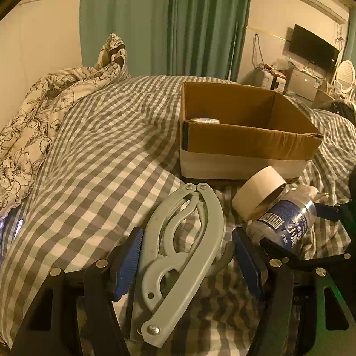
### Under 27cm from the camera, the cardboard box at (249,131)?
Yep

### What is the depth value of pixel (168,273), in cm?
9cm

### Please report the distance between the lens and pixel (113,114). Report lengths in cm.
33cm

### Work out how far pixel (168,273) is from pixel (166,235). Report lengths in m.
0.03m

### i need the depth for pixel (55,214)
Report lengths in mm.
113mm

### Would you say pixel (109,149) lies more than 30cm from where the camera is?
Nope

